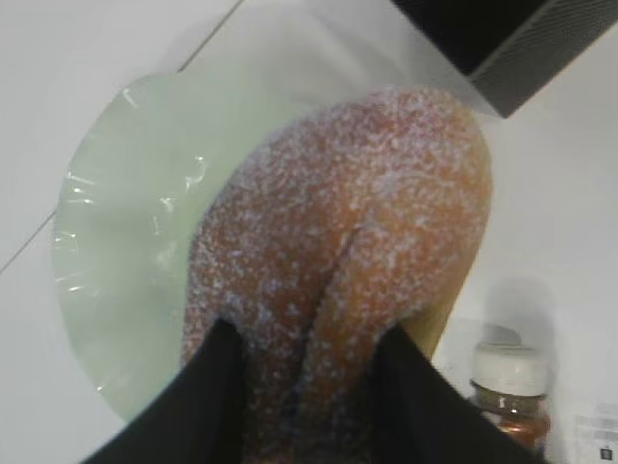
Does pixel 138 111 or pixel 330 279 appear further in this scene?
pixel 138 111

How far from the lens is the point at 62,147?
42.0 centimetres

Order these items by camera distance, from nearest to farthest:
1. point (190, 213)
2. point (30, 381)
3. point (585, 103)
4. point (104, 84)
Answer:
point (585, 103)
point (190, 213)
point (104, 84)
point (30, 381)

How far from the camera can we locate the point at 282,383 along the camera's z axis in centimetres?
10.3

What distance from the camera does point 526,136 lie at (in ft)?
0.929

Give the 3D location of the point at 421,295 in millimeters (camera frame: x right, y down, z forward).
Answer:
(21, 12, 106)

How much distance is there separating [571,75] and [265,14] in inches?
6.98

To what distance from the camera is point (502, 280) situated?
29.1 cm

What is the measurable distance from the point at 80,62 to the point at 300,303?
376mm

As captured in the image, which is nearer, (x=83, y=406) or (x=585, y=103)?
(x=585, y=103)

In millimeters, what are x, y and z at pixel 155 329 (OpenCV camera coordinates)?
(-98, 62, 360)

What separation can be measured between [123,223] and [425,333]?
0.284m

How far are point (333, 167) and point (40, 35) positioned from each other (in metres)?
0.407

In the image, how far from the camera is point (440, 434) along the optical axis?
78 mm

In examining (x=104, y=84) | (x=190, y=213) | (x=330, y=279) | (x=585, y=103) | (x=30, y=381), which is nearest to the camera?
(x=330, y=279)

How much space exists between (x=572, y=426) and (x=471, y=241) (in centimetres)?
21.2

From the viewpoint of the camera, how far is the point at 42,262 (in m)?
0.434

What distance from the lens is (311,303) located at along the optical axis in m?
0.101

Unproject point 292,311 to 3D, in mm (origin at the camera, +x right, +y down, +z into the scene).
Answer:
(-3, 14, 101)

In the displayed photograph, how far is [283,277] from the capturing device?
0.100 meters

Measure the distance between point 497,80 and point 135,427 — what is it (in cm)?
18.6

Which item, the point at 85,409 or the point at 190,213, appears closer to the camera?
the point at 190,213

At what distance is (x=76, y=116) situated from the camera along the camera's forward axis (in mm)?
413
